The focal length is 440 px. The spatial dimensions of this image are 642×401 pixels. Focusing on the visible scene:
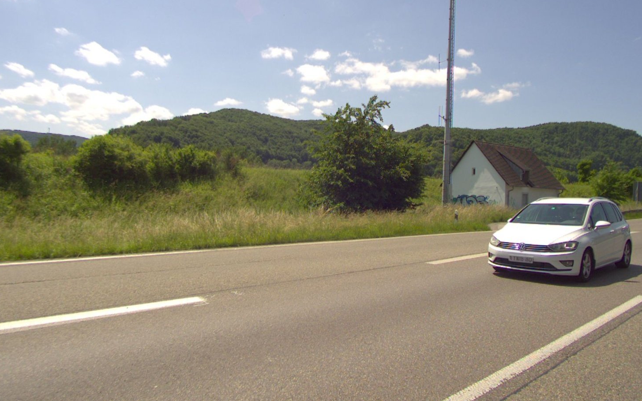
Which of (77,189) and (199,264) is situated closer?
(199,264)

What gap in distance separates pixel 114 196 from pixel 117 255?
14.7 metres

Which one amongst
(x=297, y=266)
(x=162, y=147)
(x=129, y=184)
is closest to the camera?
(x=297, y=266)

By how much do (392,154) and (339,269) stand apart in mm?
23494

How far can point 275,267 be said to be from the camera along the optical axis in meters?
9.36

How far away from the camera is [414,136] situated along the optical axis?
111 ft

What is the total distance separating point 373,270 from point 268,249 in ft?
15.2

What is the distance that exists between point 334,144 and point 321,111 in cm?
300

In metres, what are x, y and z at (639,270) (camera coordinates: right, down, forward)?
(6.62, 1.41, 9.31)

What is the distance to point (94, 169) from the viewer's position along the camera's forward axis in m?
26.1

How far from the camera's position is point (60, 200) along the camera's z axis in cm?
2320

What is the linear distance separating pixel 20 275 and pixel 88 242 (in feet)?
11.8

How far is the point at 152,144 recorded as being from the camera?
2886 cm

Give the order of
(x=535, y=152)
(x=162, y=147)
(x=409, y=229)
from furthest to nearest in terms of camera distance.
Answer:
(x=535, y=152) → (x=162, y=147) → (x=409, y=229)

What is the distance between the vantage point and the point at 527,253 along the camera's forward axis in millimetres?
8375

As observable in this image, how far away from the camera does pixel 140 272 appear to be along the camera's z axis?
8.73m

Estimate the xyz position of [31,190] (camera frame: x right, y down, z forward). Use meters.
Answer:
(-15.35, -0.49, 22.81)

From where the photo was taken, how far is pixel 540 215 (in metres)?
10.5

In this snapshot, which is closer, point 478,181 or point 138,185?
point 138,185

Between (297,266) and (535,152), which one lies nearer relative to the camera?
(297,266)

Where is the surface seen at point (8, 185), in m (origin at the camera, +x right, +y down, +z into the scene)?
(-16.44, -0.76, 22.55)

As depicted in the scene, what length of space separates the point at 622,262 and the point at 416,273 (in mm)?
5150

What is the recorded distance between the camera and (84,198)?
24194mm
